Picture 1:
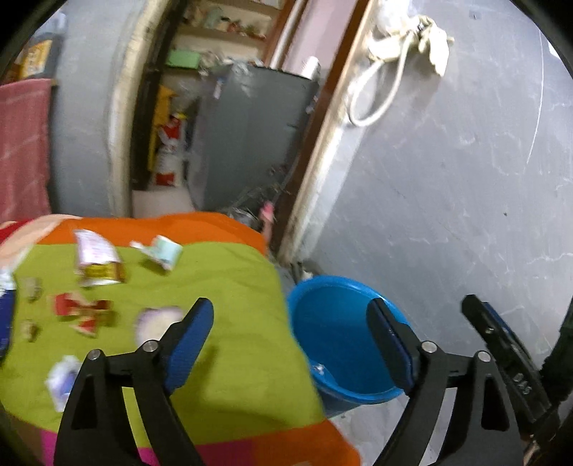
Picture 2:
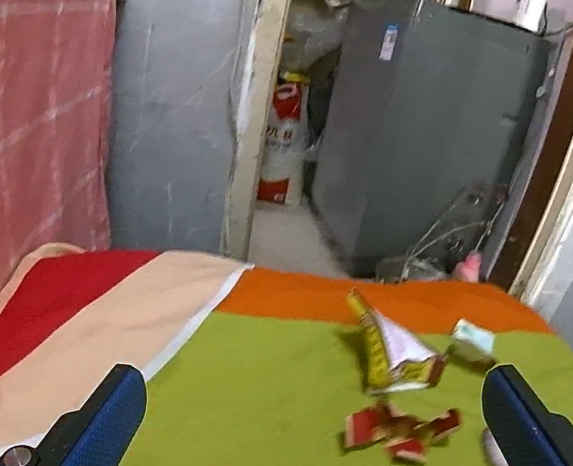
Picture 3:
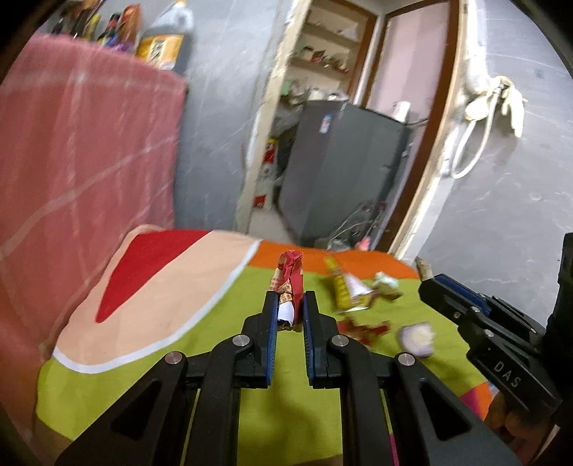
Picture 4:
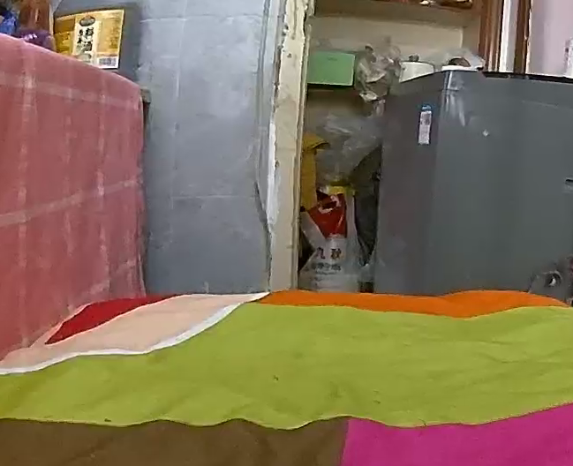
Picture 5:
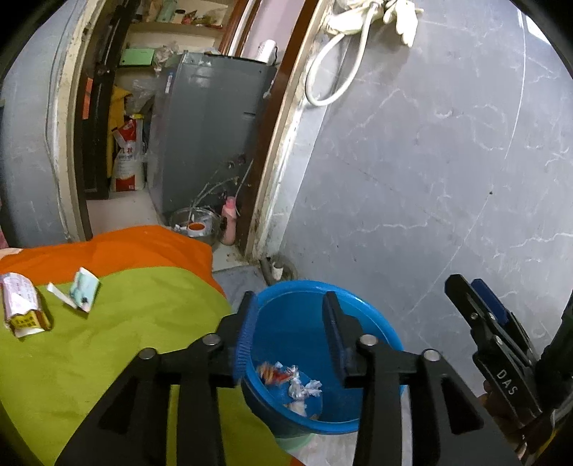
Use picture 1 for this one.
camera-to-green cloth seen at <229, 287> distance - 0.206 meters
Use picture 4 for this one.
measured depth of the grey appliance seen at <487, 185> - 1.256 meters
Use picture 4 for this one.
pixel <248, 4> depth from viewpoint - 0.833 meters
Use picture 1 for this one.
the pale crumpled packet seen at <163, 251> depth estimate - 0.215 meters
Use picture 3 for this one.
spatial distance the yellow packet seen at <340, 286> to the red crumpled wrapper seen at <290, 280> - 0.138 meters
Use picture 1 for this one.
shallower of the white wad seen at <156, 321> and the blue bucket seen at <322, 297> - The white wad
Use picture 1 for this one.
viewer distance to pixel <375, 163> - 0.720 meters
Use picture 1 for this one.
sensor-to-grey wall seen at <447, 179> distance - 0.492 meters
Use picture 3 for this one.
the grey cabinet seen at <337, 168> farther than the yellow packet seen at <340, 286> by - 0.803 meters
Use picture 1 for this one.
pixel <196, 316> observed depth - 0.090 meters
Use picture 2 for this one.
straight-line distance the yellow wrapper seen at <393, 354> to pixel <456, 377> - 0.070 meters
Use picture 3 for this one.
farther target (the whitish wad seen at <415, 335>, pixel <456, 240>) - Pixel <456, 240>
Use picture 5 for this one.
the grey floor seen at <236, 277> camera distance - 0.902 meters
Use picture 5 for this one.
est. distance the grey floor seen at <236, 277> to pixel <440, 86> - 0.996 meters
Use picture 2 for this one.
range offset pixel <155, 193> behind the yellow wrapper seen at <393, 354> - 0.434 meters
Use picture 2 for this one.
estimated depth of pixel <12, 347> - 0.212 meters
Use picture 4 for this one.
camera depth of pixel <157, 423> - 0.261 meters
